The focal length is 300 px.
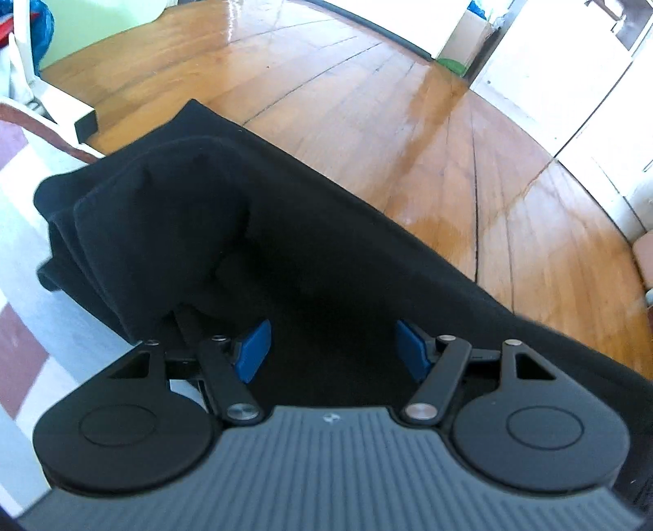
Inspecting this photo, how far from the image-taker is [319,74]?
495 millimetres

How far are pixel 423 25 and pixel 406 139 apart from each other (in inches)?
35.44

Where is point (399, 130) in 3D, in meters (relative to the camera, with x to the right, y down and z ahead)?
(0.116, -0.242, 0.474)

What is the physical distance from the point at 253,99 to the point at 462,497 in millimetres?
463

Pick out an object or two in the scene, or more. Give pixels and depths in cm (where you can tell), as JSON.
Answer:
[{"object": "black garment", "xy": [286, 229]}, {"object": "wooden floor", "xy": [367, 102], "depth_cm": 49.0}]

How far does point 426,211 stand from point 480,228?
10.3 cm

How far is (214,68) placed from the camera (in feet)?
1.31

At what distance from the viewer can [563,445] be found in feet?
0.14

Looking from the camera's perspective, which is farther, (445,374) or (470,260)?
(470,260)

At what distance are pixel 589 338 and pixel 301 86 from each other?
0.69m

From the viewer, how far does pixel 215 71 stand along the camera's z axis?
1.295 ft

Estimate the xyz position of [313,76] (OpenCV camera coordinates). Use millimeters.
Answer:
(-35, -360, 481)

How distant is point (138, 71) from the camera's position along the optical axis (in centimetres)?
33.9

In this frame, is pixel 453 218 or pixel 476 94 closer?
pixel 453 218

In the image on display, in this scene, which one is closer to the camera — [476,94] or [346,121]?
[346,121]

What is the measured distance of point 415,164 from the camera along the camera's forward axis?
1.407 feet

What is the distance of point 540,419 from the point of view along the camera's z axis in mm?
52

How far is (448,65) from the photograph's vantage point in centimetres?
96.1
